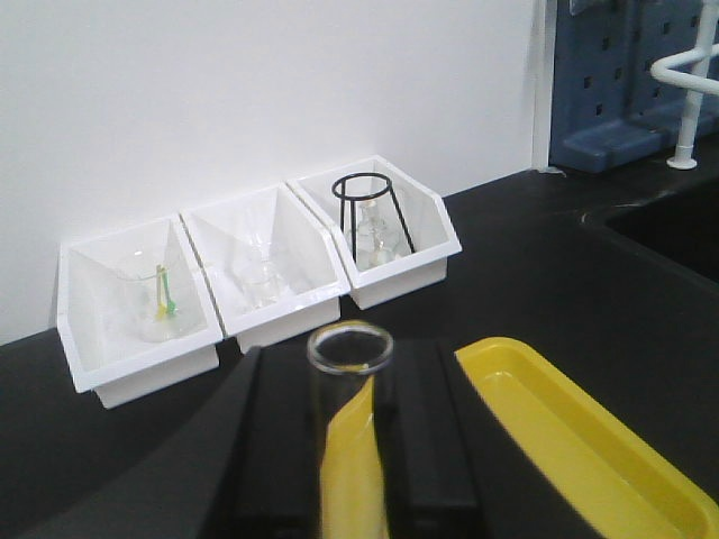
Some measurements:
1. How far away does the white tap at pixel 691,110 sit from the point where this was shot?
Maybe 35.2 inches.
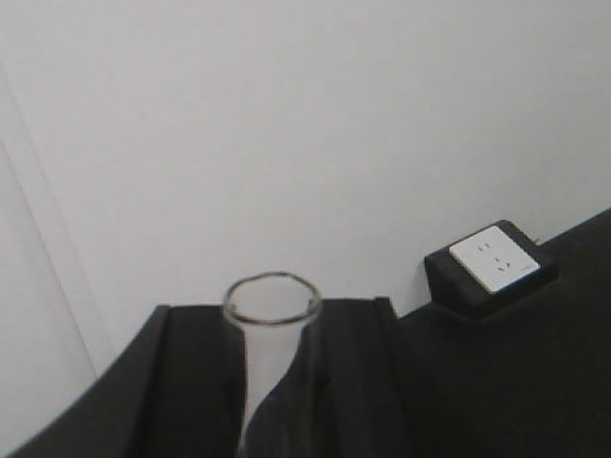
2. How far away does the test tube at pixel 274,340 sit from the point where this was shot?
Maybe 3.8 inches.
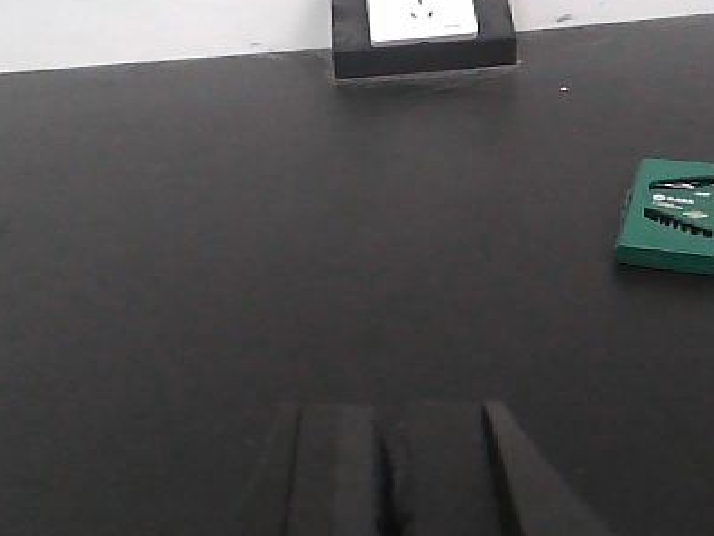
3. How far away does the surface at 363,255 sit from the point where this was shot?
Maybe 18.8 inches.
